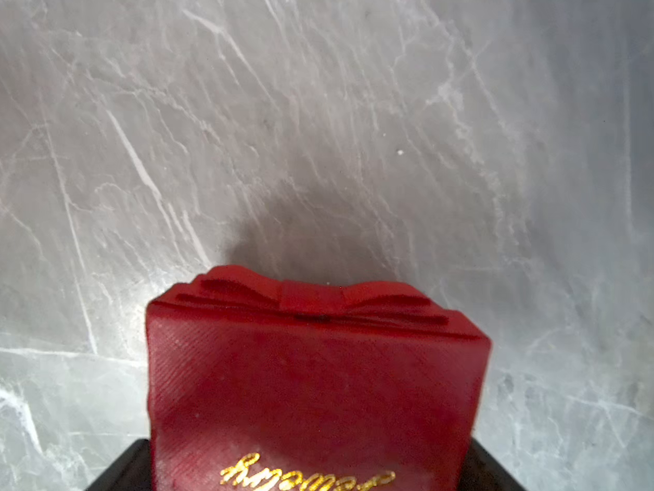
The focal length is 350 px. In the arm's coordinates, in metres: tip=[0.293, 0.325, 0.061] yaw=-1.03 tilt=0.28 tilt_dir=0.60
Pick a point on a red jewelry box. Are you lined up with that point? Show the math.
Red jewelry box: at (313, 380)
Going straight down, the gripper lands at: (306, 457)
Gap right in the picture ≈ 0.002 m
Gap up in the picture ≈ 0.026 m
Picture right, in the arm's axes = (cos(yaw), sin(yaw)) = (cos(-1.03), sin(-1.03)) = (0.515, -0.857)
Picture up, in the arm's axes = (-sin(yaw), cos(yaw)) = (0.857, 0.515)
Move = gap right × picture right + gap up × picture up = 0.002 × (0.515, -0.857) + 0.026 × (0.857, 0.515) = (0.023, 0.012) m
Goal = tip + move = (0.293, 0.325) + (0.023, 0.012) = (0.316, 0.337) m
Length of the move = √(0.023² + 0.012²) = 0.026 m
Lined up (within 0.02 m)? 0.026 ≥ 0.02, so no
